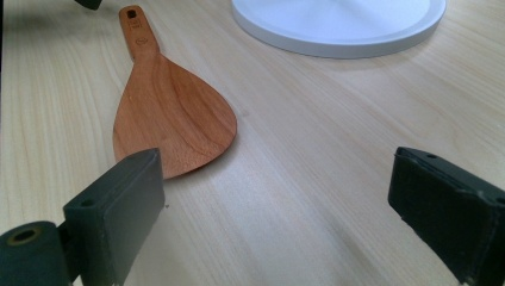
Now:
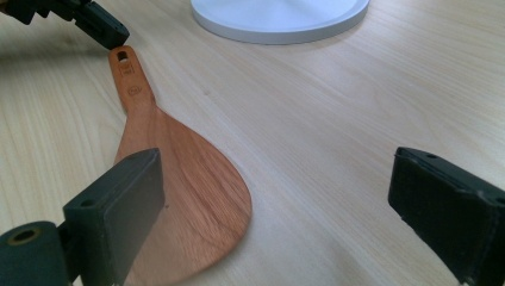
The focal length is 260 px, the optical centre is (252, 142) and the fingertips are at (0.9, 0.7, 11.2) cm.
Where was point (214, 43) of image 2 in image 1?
[256, 50]
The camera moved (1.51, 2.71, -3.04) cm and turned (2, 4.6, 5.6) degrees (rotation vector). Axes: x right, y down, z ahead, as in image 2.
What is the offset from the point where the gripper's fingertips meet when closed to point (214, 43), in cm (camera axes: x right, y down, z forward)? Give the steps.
In image 1: (256, 50)
Lens distortion: small
Without the rotation = (256, 50) rotated by (-2, -4.6, -5.6) degrees = (227, 61)
Parallax in y = 61 − 43 = 18 px
Pixels from centre = 61 − 142 = -81 px
Depth = (focal length × move down − pixels from centre × move ahead) / parallax = (260 × 2.71 − (-81) × (-3.04)) / 18 = (704.6 − 246.24) / 18 = 458.36 / 18 = 25.5 cm
Right of the camera = (x − centre x) × depth / focal length = (214 − 252) × 25.5 / 260 = -3.7 cm
Down from the camera = (y − centre y) × depth / focal length = (43 − 142) × 25.5 / 260 = -9.7 cm
Offset = (right, down, depth) − fingertips = (-3.7, -9.7, 25.5) − (0.9, 0.7, 11.2) = (-4.6, -10.4, 14.3) cm
Between the fingers? no
